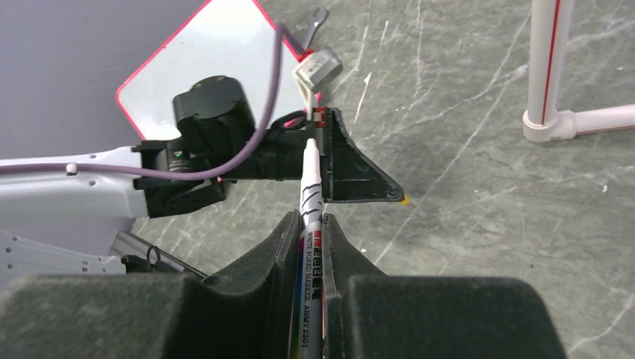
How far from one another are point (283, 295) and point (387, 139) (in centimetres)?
44.9

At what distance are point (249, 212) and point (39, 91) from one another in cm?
47.7

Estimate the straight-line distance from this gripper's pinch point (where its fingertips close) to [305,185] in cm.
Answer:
1.7

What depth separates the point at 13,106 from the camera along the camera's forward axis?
599mm

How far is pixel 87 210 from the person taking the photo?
311 mm

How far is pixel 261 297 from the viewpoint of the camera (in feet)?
0.199

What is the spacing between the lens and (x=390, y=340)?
3.0cm

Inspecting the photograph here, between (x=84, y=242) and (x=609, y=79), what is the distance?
39.26 inches

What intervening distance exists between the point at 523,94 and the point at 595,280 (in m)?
0.239

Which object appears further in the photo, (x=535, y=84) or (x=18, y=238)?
(x=18, y=238)

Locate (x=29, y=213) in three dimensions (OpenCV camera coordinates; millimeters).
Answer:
(-267, 32, 292)

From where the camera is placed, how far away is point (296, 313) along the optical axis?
10.5cm

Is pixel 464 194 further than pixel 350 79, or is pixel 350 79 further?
pixel 350 79

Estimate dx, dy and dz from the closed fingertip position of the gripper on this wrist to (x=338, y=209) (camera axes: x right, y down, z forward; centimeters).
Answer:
(3.0, 3.0, 36.3)

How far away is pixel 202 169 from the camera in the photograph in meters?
0.331

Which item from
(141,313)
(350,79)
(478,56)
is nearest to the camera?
(141,313)

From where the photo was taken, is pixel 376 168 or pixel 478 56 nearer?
pixel 376 168

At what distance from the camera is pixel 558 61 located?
266 mm

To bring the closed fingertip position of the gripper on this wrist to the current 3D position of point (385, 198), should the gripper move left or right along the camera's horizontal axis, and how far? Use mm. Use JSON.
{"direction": "right", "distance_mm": 74}

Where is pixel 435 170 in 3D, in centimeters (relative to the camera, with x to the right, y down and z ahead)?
(15.7, -1.1, 45.5)

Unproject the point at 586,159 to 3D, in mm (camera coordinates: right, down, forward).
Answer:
(304, -21, 371)

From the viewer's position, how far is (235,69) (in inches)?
23.73

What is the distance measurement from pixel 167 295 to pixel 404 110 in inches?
20.28

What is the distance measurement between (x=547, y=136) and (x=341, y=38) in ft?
1.354

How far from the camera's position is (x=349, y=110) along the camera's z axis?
0.567 meters

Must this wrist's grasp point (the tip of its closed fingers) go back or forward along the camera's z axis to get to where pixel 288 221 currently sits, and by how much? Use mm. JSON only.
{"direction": "back", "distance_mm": 22}

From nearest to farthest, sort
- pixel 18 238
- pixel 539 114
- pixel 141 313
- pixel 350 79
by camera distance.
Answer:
1. pixel 141 313
2. pixel 539 114
3. pixel 18 238
4. pixel 350 79
